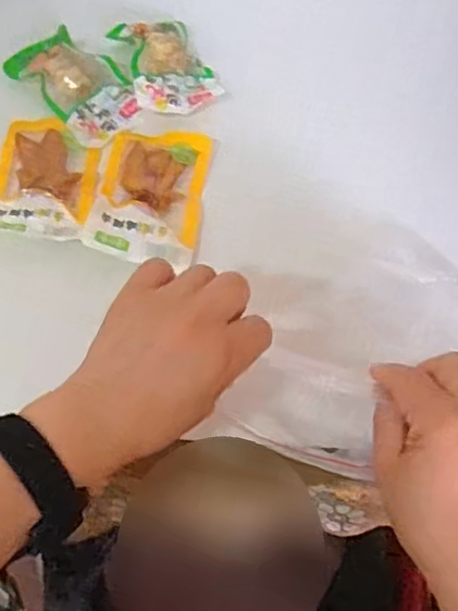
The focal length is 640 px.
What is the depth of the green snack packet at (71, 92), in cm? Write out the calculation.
Opposite edges: (32, 43), (125, 128)
Real size ≈ 11.0 cm
Apparent size = √((125 − 32)² + (128 − 43)²) = 126 px
Depth = focal length × real size ÷ apparent size = 640 × 11.0 ÷ 126 = 55.9 cm
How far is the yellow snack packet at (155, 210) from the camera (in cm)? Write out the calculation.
Opposite edges: (162, 133), (135, 263)
Real size ≈ 10.4 cm
Apparent size = √((162 − 135)² + (263 − 133)²) = 133 px
Depth = focal length × real size ÷ apparent size = 640 × 10.4 ÷ 133 = 50.0 cm
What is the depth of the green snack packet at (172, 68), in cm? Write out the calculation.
Opposite edges: (137, 21), (189, 114)
Real size ≈ 9.6 cm
Apparent size = √((189 − 137)² + (114 − 21)²) = 107 px
Depth = focal length × real size ÷ apparent size = 640 × 9.6 ÷ 107 = 57.4 cm
